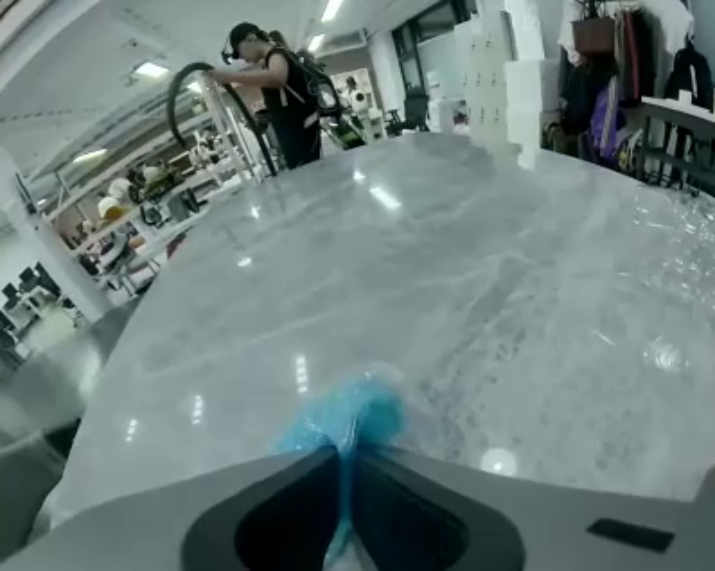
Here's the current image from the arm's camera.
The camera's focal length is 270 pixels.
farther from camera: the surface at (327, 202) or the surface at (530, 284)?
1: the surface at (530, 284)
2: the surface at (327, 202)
2

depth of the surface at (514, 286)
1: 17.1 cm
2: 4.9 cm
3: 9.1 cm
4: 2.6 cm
1

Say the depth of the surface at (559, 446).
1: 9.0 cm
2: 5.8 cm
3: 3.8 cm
1

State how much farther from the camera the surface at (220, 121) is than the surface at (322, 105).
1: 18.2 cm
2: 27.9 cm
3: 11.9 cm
2

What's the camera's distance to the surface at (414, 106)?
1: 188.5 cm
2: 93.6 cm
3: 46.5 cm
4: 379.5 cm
4

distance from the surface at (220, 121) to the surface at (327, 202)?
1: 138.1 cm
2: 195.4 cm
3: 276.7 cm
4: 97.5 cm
2

